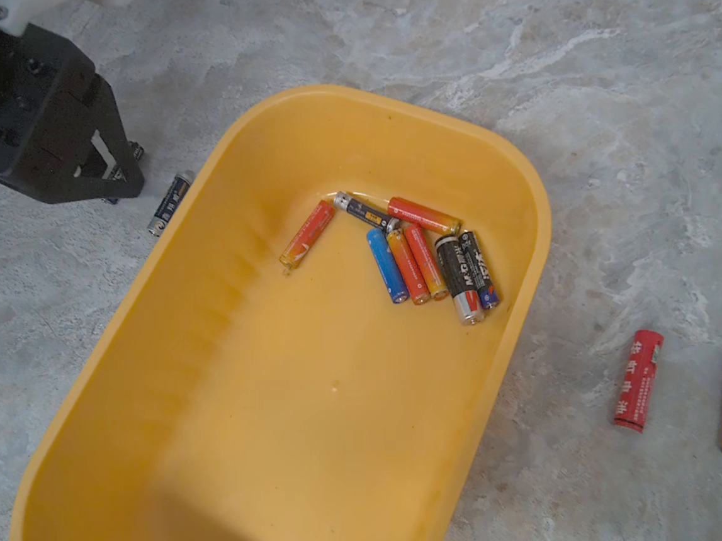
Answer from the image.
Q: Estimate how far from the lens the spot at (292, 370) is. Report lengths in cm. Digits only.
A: 24.7
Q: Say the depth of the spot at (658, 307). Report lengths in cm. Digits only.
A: 20.7
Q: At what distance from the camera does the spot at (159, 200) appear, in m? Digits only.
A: 0.328
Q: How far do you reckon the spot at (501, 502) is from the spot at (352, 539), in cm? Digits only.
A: 7.7
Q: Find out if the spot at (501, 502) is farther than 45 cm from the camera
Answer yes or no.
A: no
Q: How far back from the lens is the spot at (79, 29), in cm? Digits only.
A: 42.3
